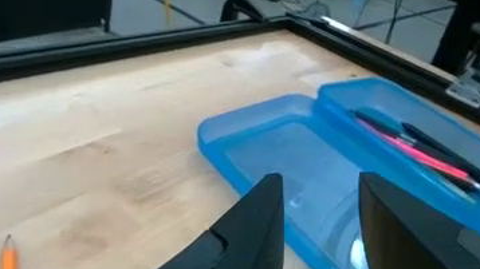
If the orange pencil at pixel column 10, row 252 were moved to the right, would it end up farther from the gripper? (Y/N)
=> N
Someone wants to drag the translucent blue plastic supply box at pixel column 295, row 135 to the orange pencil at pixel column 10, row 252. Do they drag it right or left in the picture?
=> left
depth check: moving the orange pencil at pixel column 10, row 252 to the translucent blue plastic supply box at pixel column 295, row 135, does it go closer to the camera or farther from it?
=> farther
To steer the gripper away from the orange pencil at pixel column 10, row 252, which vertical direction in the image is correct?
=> up
